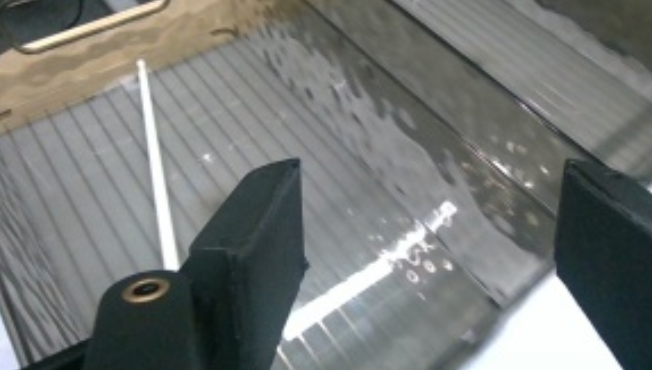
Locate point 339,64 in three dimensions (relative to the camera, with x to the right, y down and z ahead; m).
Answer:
(0.007, -0.058, 0.235)

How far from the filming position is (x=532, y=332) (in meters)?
0.219

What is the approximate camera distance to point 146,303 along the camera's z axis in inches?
2.66

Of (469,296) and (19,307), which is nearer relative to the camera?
(19,307)

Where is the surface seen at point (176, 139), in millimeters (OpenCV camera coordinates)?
(-81, -25, 281)

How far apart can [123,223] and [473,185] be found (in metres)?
0.168

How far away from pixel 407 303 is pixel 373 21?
143 millimetres

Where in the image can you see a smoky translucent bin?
(42, 39)

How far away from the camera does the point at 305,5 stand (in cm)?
23.7

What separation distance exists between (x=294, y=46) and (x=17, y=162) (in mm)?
155

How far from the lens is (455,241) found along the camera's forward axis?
0.228m

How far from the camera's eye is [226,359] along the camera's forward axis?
74mm

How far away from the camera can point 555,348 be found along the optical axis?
0.704 feet

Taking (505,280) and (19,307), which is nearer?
(19,307)

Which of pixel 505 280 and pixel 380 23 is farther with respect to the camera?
pixel 380 23

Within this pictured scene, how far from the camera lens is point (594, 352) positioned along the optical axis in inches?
8.37

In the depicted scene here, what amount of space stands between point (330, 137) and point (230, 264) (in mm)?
214

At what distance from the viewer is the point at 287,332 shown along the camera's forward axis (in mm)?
220

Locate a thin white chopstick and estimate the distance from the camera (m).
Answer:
(157,175), 0.265 m
